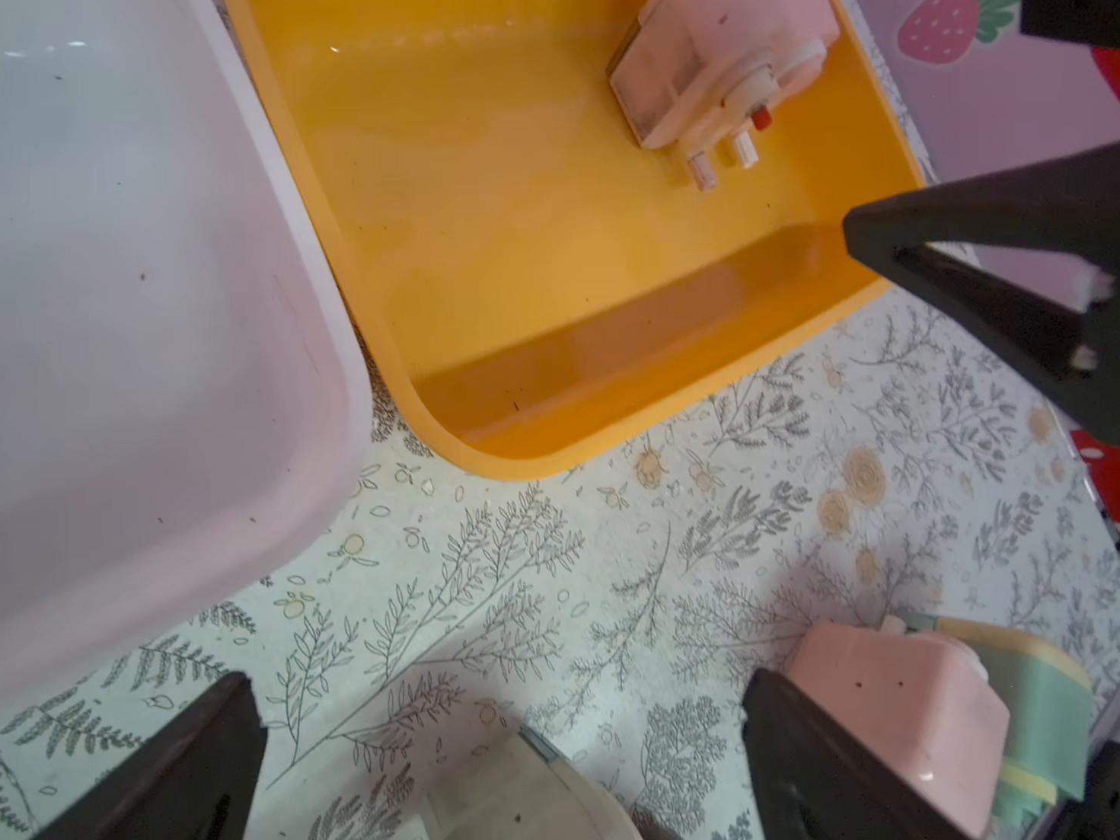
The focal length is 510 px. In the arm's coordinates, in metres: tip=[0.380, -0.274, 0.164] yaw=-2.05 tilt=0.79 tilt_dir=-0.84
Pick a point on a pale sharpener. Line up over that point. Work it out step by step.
Pale sharpener: at (509, 789)
Going straight down, the gripper lands at: (400, 599)
Error right in the image ~ 0.040 m
Error up in the image ~ -0.062 m
Image right, in the arm's axes = (cos(yaw), sin(yaw)) = (cos(-2.05), sin(-2.05)) = (-0.461, -0.887)
Image up, in the arm's axes = (-sin(yaw), cos(yaw)) = (0.887, -0.461)
Move = error right * image right + error up * image up = 0.040 * (-0.461, -0.887) + (-0.062) * (0.887, -0.461) = (-0.073, -0.007) m
Target = tip + move = (0.380, -0.274) + (-0.073, -0.007) = (0.307, -0.281) m
Length of the move = sqrt((-0.073)**2 + (-0.007)**2) = 0.073 m
Lined up already (within 0.02 m)? 0.073 >= 0.02, so no
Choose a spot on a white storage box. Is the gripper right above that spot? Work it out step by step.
White storage box: at (33, 282)
Going straight down, the gripper lands at: (400, 599)
Error right in the image ~ -0.152 m
Error up in the image ~ 0.117 m
Image right, in the arm's axes = (cos(yaw), sin(yaw)) = (cos(-2.05), sin(-2.05)) = (-0.461, -0.887)
Image up, in the arm's axes = (-sin(yaw), cos(yaw)) = (0.887, -0.461)
Move = error right * image right + error up * image up = -0.152 * (-0.461, -0.887) + 0.117 * (0.887, -0.461) = (0.174, 0.081) m
Target = tip + move = (0.380, -0.274) + (0.174, 0.081) = (0.554, -0.193) m
Length of the move = sqrt(0.174**2 + 0.081**2) = 0.192 m
Lined up (within 0.02 m)? 0.192 >= 0.02, so no
